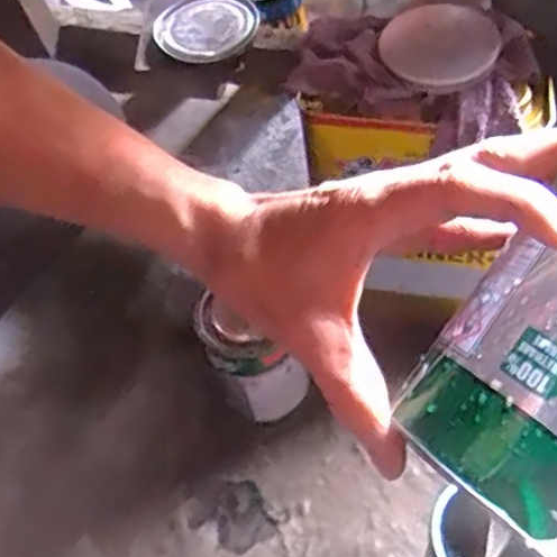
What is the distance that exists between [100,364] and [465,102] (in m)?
0.418

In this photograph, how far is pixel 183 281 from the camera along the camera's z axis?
685 millimetres

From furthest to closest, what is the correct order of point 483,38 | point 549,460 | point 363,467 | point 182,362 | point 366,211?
point 182,362 → point 363,467 → point 483,38 → point 366,211 → point 549,460

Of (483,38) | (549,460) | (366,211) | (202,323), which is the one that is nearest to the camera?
(549,460)

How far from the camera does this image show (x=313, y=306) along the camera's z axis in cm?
27.4

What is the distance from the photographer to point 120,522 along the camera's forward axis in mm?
575

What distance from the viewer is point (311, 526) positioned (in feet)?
1.793

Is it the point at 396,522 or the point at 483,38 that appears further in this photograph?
the point at 396,522

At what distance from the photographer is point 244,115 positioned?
79.7cm

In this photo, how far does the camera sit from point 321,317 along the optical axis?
0.897 ft

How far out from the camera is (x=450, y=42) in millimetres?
414

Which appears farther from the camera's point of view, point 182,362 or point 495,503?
point 182,362

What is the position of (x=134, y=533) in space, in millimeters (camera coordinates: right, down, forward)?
(-106, 188, 566)

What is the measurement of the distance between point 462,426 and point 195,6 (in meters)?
0.496

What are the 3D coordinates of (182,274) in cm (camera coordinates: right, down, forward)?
(-9.2, -0.8, 68.4)

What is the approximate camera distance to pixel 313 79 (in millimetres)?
447

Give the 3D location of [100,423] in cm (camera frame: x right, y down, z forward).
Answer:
(-15.1, 12.0, 62.9)

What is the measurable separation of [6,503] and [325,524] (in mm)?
255

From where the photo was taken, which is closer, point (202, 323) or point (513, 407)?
point (513, 407)

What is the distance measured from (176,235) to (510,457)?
0.169m

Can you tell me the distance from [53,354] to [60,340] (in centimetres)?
1.3

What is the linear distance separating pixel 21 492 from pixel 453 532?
357 mm

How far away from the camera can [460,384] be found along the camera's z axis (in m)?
0.251
